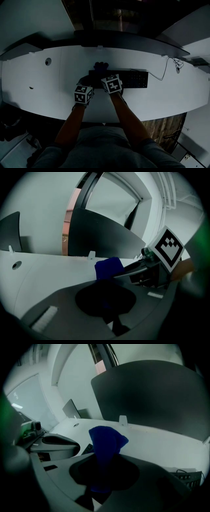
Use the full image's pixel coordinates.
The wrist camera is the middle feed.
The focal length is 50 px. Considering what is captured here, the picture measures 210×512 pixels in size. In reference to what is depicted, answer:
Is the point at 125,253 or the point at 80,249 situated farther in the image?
the point at 125,253

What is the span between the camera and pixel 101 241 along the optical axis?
276 mm

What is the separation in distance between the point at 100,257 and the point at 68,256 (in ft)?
0.704

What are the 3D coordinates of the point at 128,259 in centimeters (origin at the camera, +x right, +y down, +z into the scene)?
(26.5, 4.0, 51.9)

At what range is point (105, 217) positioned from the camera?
0.208 metres

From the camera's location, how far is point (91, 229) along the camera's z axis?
0.216 metres

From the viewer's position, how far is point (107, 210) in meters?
0.493

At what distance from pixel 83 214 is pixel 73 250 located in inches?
7.03

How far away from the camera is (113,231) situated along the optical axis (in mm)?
273

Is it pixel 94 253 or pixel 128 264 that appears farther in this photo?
pixel 128 264

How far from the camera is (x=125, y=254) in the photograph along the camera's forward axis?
45.3 cm

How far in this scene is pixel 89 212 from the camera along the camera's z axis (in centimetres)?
17.1

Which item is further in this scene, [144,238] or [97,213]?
[144,238]

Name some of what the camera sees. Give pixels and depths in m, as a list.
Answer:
- cloth (109,267): 0.138 m

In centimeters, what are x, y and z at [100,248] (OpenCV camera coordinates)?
(-2.0, -4.4, 29.8)

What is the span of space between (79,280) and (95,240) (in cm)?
20.4

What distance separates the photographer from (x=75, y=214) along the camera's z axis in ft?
0.498

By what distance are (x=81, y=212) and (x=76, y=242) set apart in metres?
0.136
